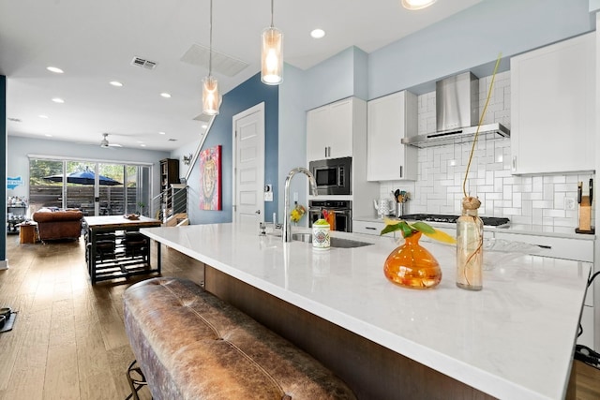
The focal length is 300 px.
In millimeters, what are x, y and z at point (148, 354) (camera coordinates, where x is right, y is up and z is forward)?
(-557, -569, 1095)

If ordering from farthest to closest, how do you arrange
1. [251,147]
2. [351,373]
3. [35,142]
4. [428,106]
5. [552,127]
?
[35,142] → [251,147] → [428,106] → [552,127] → [351,373]

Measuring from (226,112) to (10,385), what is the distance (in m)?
4.25

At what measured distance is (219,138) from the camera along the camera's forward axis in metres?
5.28

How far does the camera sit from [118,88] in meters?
4.80

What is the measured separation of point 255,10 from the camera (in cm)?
284

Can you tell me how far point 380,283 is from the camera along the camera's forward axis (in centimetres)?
87

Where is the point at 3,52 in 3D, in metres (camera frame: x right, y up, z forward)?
(-3.59, 1.78, 3.60)

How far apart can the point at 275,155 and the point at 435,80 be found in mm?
2055

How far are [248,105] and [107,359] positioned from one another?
3.57m

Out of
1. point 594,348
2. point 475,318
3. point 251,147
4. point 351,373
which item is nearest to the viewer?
point 475,318

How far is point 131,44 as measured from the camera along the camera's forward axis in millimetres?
3441

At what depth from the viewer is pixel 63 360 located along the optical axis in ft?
6.38

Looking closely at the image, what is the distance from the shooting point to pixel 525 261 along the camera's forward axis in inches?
45.6

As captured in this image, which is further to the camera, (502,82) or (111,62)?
(111,62)

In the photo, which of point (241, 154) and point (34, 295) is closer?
point (34, 295)

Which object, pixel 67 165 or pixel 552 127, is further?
pixel 67 165

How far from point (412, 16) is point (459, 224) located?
2927 millimetres

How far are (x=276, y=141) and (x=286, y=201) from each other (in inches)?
96.0

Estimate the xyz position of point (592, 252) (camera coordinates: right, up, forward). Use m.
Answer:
(1.97, -0.35, 2.01)

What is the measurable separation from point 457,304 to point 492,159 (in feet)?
9.27

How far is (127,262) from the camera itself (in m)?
4.51

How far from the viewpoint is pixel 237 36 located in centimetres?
328
